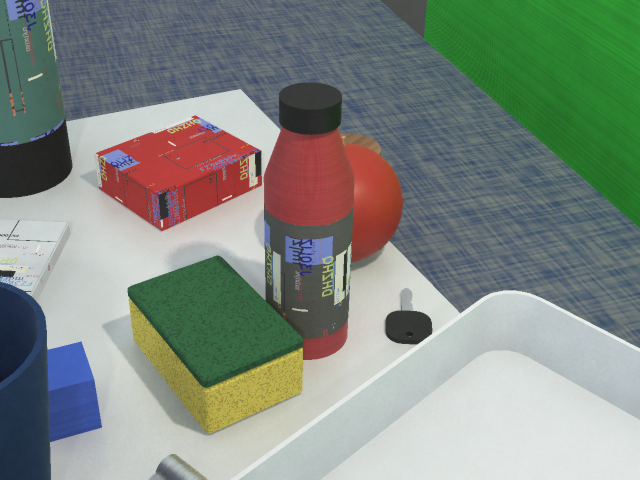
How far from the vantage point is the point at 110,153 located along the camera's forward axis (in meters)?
0.624

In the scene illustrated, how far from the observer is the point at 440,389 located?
476 millimetres

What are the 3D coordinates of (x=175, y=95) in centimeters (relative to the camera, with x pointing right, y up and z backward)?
(-12.2, 12.2, -77.4)

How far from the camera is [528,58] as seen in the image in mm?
1003

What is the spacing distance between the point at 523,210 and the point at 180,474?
32.6 cm

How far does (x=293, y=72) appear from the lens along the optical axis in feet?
2.684

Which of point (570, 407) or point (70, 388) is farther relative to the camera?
point (570, 407)

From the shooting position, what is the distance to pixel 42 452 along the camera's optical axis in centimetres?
37.5

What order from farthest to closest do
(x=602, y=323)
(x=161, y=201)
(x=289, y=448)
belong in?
(x=161, y=201) → (x=602, y=323) → (x=289, y=448)

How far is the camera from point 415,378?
45.4 centimetres

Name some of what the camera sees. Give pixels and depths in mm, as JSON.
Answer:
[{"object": "key", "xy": [407, 322], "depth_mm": 521}, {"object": "sponge", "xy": [216, 342], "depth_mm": 451}]

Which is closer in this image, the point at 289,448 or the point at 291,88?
the point at 289,448

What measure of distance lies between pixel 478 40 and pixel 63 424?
0.802 metres

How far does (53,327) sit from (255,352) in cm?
13.8

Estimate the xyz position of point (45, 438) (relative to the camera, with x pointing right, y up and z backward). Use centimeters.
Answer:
(-11.2, -8.1, -37.6)

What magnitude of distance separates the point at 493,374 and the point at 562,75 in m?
0.542

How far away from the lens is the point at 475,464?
1.425 feet

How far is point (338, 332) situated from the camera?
1.631 feet
